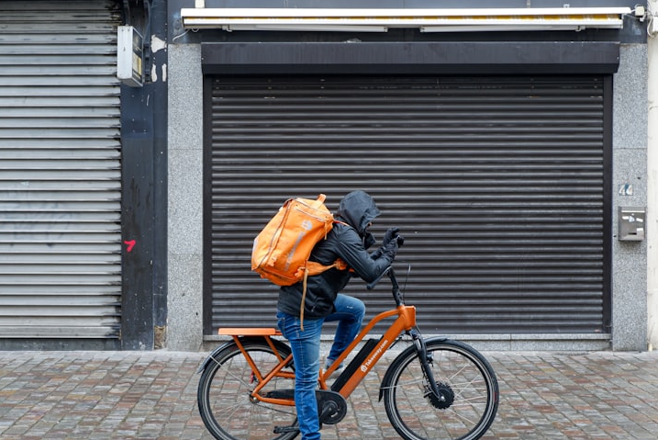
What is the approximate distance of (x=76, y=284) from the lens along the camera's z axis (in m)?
10.6

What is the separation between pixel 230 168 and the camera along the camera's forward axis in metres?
10.7

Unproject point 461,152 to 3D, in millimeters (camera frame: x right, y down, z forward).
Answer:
(1441, -740, 10757)

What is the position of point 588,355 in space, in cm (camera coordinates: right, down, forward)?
(277, 144, 1049)

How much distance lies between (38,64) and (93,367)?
3404mm

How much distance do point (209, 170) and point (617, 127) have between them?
4.44 metres

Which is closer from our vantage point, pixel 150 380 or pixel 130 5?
pixel 150 380

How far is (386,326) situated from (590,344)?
2.28 meters

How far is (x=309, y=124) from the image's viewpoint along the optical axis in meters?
10.7

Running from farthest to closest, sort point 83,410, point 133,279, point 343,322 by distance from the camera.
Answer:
point 133,279, point 83,410, point 343,322

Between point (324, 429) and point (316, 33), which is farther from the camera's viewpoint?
point (316, 33)

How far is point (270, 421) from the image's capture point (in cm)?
634

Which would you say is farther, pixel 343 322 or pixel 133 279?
pixel 133 279

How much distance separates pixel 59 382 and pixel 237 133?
11.2 ft

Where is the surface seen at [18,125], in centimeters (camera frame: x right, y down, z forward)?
(-337, -103, 1055)

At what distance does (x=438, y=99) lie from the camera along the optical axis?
1075cm

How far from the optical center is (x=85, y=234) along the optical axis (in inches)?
417

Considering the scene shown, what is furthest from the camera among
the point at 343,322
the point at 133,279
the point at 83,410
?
the point at 133,279

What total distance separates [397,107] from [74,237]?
3799mm

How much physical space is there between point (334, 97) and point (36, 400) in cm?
465

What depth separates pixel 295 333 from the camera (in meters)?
5.97

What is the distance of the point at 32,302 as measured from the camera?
10.6 meters

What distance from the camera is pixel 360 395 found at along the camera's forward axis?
8019mm
